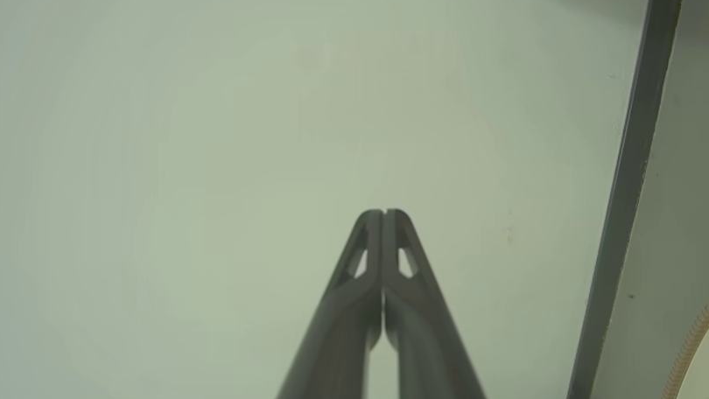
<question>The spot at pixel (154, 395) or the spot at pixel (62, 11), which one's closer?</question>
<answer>the spot at pixel (62, 11)</answer>
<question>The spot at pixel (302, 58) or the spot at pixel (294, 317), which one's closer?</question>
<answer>the spot at pixel (302, 58)</answer>
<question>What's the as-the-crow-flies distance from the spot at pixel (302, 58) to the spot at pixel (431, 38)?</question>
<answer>0.158 m</answer>
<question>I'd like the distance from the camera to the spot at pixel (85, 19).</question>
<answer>0.497 m</answer>
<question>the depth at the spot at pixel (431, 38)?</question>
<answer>0.526 m</answer>
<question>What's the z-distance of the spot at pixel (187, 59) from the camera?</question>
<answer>0.522 m</answer>
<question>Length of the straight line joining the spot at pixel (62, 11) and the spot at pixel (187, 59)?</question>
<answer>0.130 m</answer>
